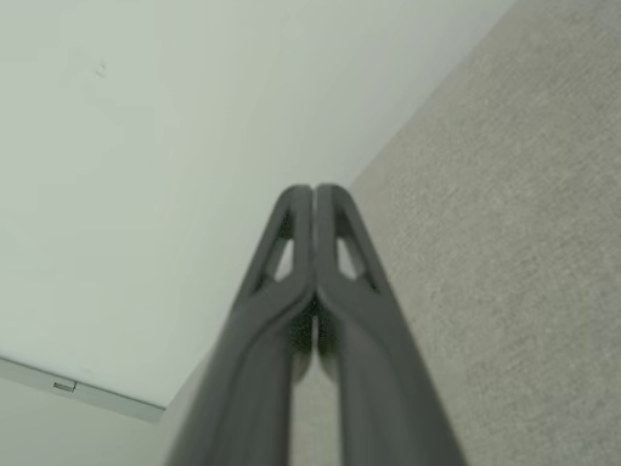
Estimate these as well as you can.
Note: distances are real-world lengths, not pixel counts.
Distance (the spot at pixel (119, 164), the spot at pixel (480, 195)): 54 cm
spatial distance the spot at pixel (511, 421) to the spot at pixel (617, 408): 5 cm
farther target (the spot at pixel (511, 421), the spot at pixel (394, 37)): the spot at pixel (394, 37)
foreground pick, the spot at pixel (360, 303) vs the spot at pixel (480, 195): the spot at pixel (360, 303)
the spot at pixel (119, 164) camera range: 74 cm
farther object (the spot at pixel (617, 408) | the spot at pixel (35, 375)): the spot at pixel (35, 375)
